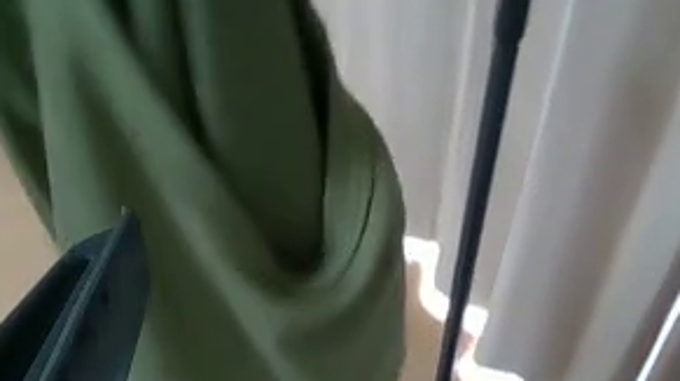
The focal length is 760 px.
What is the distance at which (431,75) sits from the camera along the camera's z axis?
1.07 m

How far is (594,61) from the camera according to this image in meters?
0.79

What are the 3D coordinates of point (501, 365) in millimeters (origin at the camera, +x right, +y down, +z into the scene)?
(252, 273, 1153)

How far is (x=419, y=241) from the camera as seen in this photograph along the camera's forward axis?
1.33 m

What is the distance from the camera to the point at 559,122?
866 millimetres

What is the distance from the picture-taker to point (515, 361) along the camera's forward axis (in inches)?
44.30

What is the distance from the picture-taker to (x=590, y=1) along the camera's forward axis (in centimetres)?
76.3

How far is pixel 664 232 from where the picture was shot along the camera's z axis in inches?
30.39

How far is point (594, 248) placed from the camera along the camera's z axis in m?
0.93

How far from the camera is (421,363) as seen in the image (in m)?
1.26

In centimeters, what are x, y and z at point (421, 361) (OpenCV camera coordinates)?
(14.0, 29.1, 126.8)
